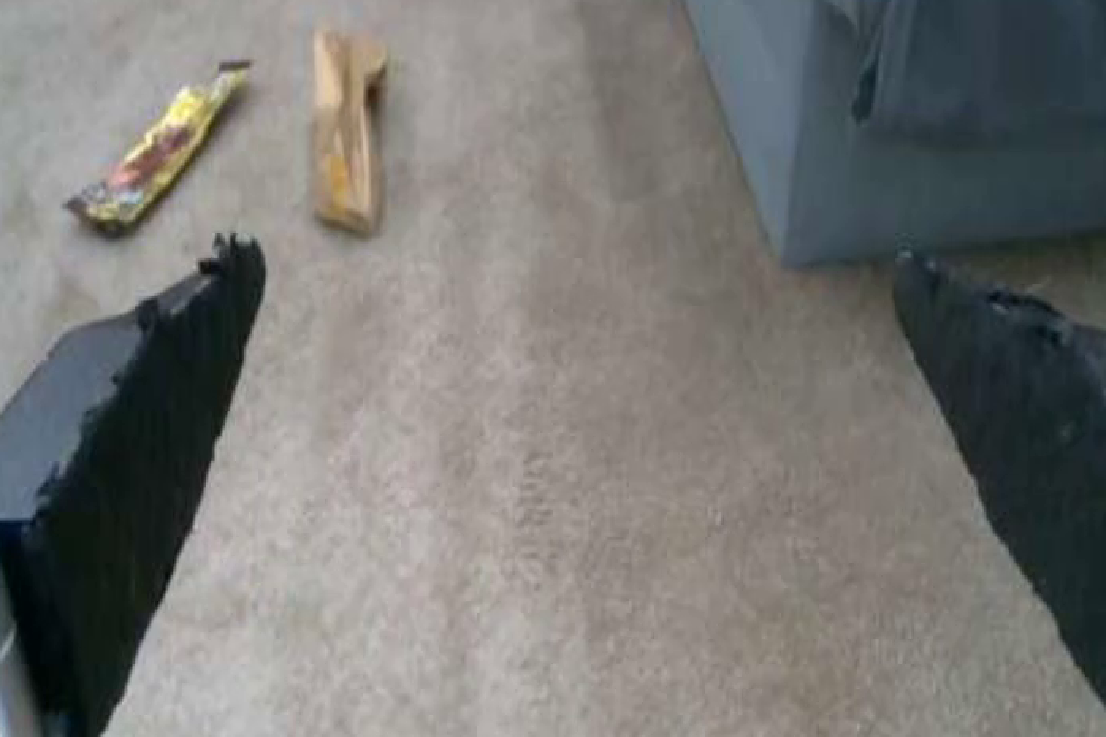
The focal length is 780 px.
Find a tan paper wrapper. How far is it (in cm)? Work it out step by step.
Pixel: (347, 126)
Opposite edges: (346, 230), (351, 35)
Size in the image = √((351 - 346)² + (230 - 35)²) = 195 px
Physical size ≈ 17.5 cm
Depth = focal length · physical size / size in the image = 780 · 17.5 / 195 = 70.0 cm
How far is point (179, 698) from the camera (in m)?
0.437
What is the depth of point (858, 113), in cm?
43.4
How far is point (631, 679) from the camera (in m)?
0.416
